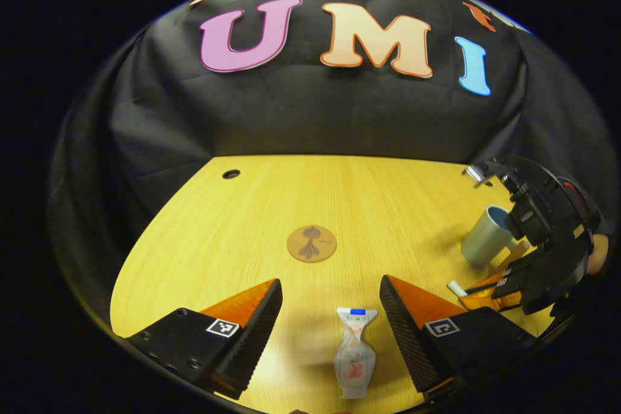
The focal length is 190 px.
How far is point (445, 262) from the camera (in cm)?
28.5
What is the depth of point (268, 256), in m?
0.285
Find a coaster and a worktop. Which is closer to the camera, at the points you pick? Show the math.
Coaster: at (312, 243), depth ≈ 31.2 cm
Worktop: at (369, 203), depth ≈ 42.3 cm
Compare the depths: 31.2 < 42.3
Closer: coaster
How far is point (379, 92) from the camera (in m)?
0.486
